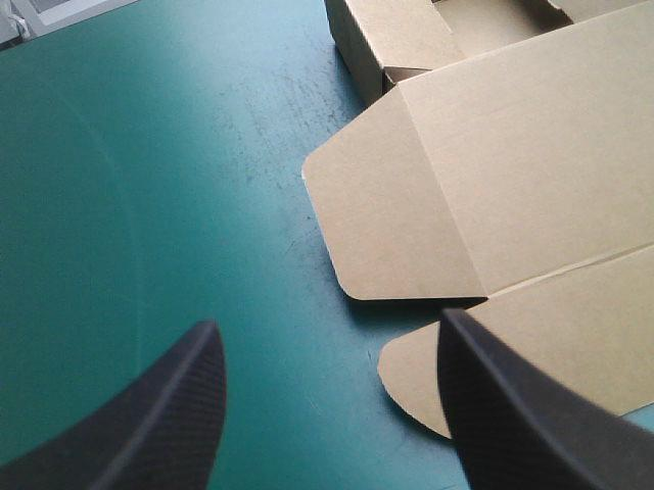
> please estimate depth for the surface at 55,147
0.576 metres
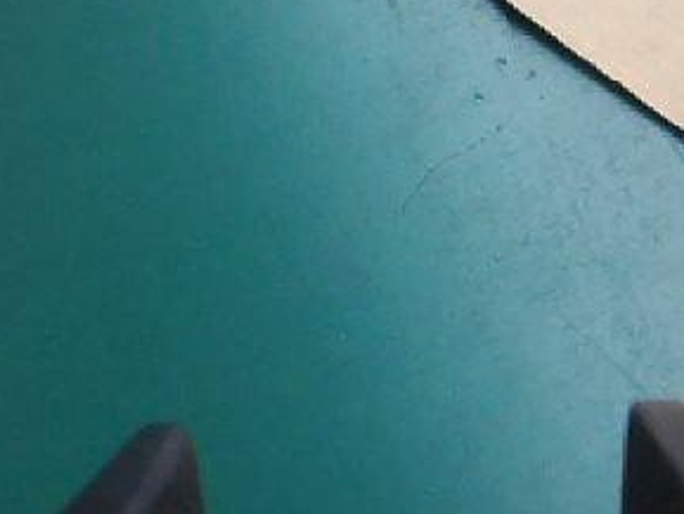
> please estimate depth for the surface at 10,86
0.398 metres
